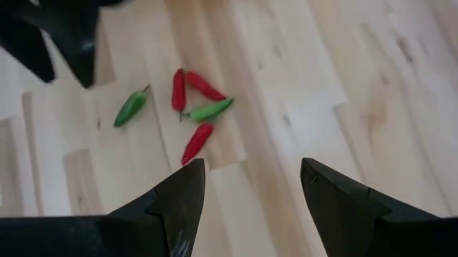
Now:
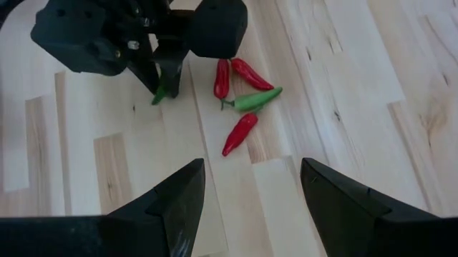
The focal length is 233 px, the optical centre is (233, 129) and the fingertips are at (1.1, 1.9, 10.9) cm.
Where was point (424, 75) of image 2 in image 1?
[365, 79]
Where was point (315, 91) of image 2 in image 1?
[265, 97]
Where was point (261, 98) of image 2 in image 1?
[215, 109]
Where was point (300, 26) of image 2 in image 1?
[250, 37]
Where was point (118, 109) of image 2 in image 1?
[84, 126]
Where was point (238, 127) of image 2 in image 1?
[195, 137]
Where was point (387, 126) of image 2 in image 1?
[332, 127]
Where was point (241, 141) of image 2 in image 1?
[198, 150]
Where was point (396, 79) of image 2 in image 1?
[339, 83]
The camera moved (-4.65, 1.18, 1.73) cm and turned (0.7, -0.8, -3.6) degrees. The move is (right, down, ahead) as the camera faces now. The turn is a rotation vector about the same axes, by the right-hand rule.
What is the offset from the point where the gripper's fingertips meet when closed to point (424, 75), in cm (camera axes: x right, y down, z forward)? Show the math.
Match in image 1: (365, 79)
Lens distortion: small
With the camera's turn undone = (365, 79) rotated by (-0.7, 0.8, 3.6) degrees = (372, 90)
Parallax in x = 372 − 424 = -52 px
Pixels from centre = 372 − 233 = 139 px
Depth = (focal length × move right − pixels from centre × move ahead) / parallax = (233 × (-4.65) − 139 × 1.73) / (-52) = (-1083.45 − 240.47) / (-52) = -1323.92 / (-52) = 25.5 cm
Right of the camera ≈ 21.3 cm
Down from the camera ≈ -6.1 cm
Offset = (right, down, depth) − fingertips = (21.3, -6.1, 25.5) − (1.1, 1.9, 10.9) = (20.2, -8.0, 14.6) cm
Would the fingertips close on that exact spot? no
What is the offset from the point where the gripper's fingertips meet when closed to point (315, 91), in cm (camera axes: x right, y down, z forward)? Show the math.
Match in image 1: (265, 97)
Lens distortion: small
With the camera's turn undone = (265, 97) rotated by (-0.7, 0.8, 3.6) degrees = (270, 102)
Parallax in x = 270 − 315 = -45 px
Pixels from centre = 270 − 233 = 37 px
Depth = (focal length × move right − pixels from centre × move ahead) / parallax = (233 × (-4.65) − 37 × 1.73) / (-45) = (-1083.45 − 64.01) / (-45) = -1147.46 / (-45) = 25.5 cm
Right of the camera ≈ 9.1 cm
Down from the camera ≈ -4.3 cm
Offset = (right, down, depth) − fingertips = (9.1, -4.3, 25.5) − (1.1, 1.9, 10.9) = (8.0, -6.2, 14.6) cm
Would the fingertips close on that exact spot? no
